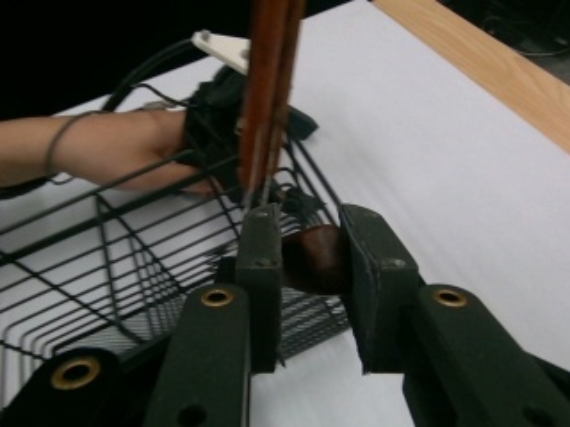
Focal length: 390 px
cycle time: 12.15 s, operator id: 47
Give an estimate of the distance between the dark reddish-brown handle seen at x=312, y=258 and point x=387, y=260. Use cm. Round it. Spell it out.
two centimetres
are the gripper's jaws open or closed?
mostly closed, gripping something
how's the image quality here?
it's a bit soft and grainy, with fairly dull indoor lighting.
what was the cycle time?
the cycle time was 12.15 s.
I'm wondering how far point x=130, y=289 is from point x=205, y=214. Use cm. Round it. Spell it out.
nine centimetres
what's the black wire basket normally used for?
holding or storing things
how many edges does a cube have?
a cube has 12 edges.
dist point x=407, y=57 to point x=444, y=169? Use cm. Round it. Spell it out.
seventeen centimetres
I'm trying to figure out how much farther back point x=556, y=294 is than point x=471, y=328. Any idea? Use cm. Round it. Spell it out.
twenty-one centimetres
